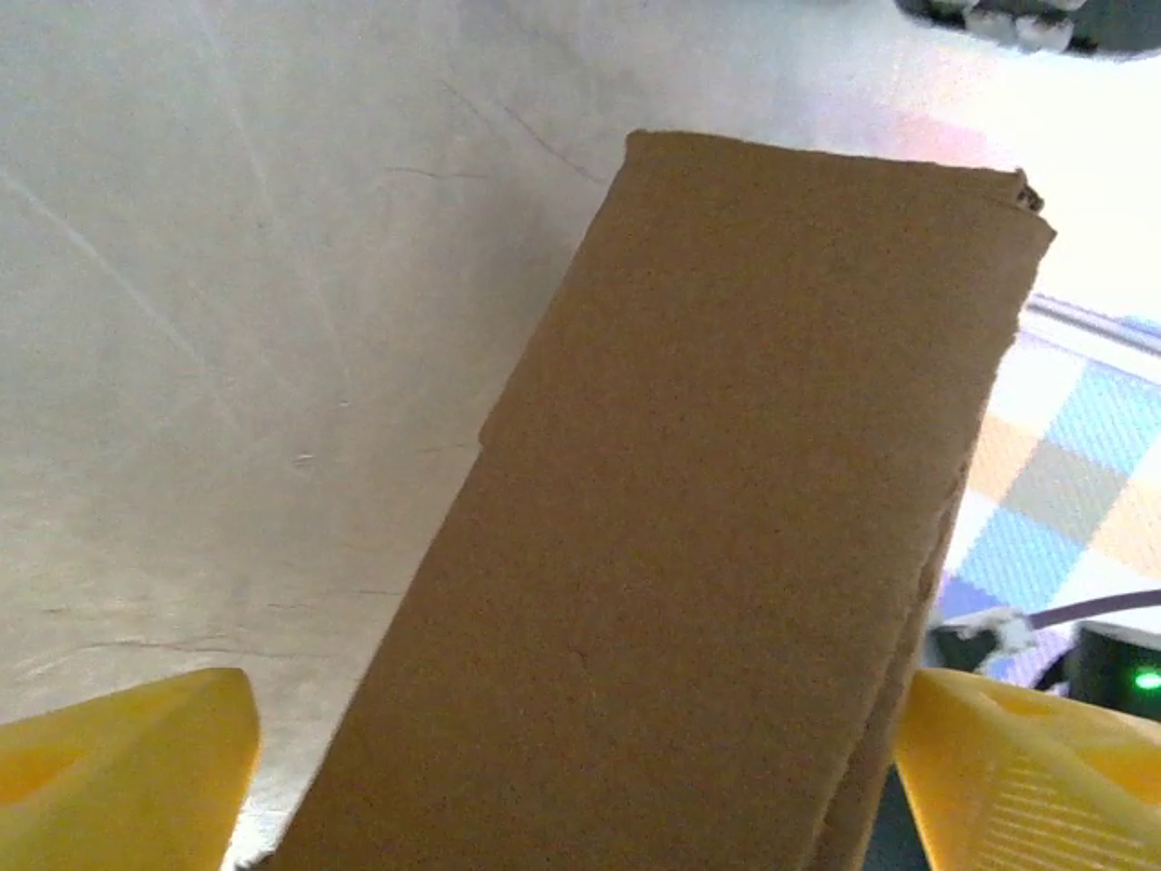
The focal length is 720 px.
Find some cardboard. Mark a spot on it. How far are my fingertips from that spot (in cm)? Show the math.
Where the fingertips would meet: at (576, 707), depth ≈ 9.3 cm
Cardboard: at (646, 654), depth ≈ 7.6 cm
Ahead = object depth - fingertip depth = 7.6 - 9.3 = -1.7 cm
Right of the fingertips ≈ 0.7 cm
Down from the fingertips ≈ -1.2 cm
Straight-line distance = sqrt(ahead^2 + right^2 + down^2) = sqrt((-1.7)^2 + 0.7^2 + (-1.2)^2) = 2.2 cm
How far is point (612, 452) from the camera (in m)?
0.083
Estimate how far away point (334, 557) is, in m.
0.128
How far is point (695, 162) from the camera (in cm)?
9.2
